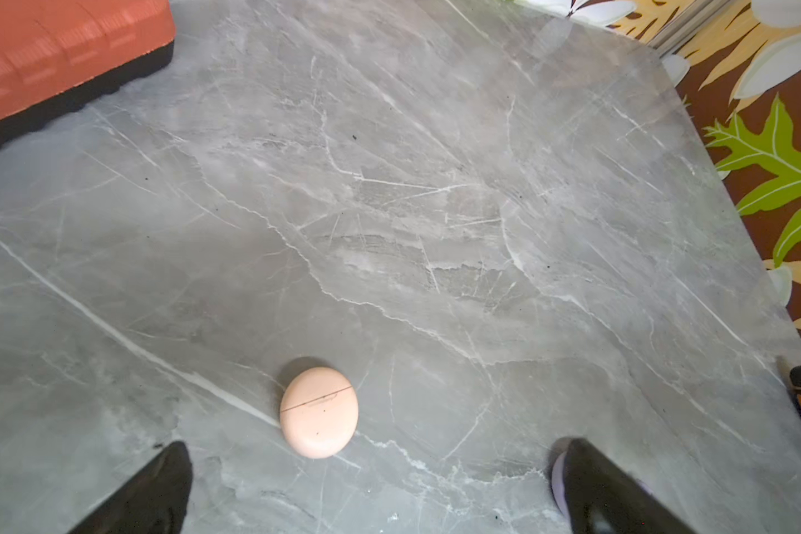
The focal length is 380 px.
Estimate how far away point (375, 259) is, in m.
0.31
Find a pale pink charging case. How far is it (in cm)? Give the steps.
Pixel: (320, 405)
Opposite edges: (280, 412), (358, 412)
Size in pixels = 358 - 280 = 78 px
Real size ≈ 4.8 cm
Distance = focal length * real size / size in pixels = 380 * 4.8 / 78 = 23.4 cm
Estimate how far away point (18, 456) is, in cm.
19.0
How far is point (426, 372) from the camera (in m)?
0.29
